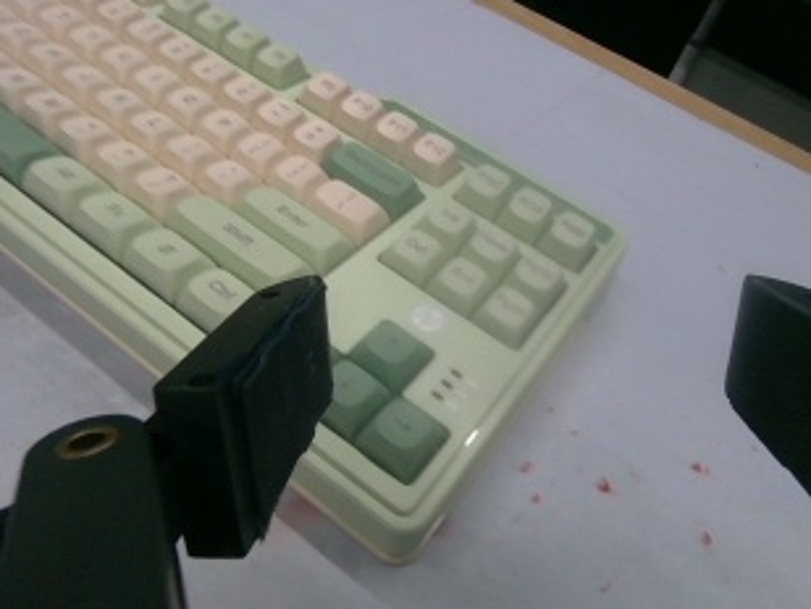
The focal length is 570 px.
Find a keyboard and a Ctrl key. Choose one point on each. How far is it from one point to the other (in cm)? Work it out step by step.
Keyboard: at (174, 166), depth ≈ 20.1 cm
Ctrl key: at (213, 295), depth ≈ 16.5 cm
Gap across the image ≈ 5.5 cm
Depth gap = 20.1 - 16.5 = 3.6 cm
Distance = √(gap across the image² + depth gap²) = √(5.5² + 3.6²) = 6.6 cm
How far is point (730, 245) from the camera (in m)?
0.31
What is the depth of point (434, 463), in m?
0.15
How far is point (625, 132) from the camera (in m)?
0.37
